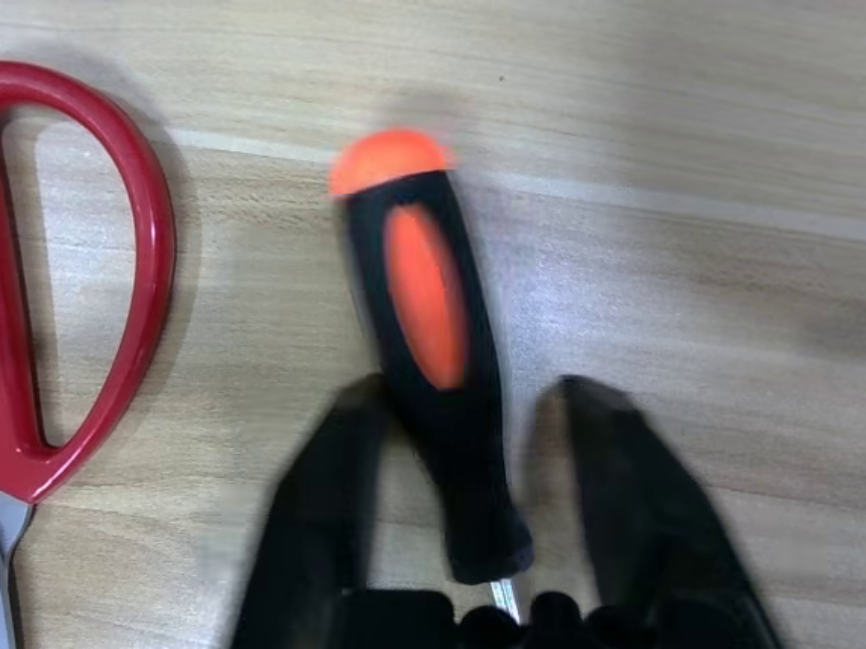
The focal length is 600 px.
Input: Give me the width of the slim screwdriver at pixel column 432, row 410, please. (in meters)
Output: ~0.020 meters.
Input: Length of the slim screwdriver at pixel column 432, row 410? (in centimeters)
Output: ~8.2 centimeters.
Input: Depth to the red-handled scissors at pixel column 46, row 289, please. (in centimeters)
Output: ~11.9 centimeters.
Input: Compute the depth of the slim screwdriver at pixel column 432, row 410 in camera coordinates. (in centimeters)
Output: ~10.4 centimeters.
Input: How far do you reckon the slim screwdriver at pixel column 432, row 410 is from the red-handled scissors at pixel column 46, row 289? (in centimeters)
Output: ~8.2 centimeters.
